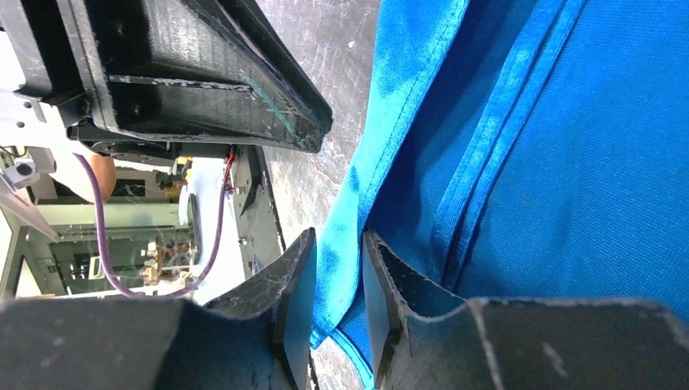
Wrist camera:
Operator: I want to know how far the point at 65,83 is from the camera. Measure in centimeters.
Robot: 12.3 centimeters
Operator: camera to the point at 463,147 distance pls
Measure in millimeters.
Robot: 122 millimeters
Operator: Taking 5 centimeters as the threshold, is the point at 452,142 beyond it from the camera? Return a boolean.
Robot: true
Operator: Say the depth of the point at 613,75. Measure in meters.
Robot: 0.085 meters
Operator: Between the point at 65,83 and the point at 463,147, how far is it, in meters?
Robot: 0.142 meters
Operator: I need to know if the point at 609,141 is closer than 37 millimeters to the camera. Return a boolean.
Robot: false
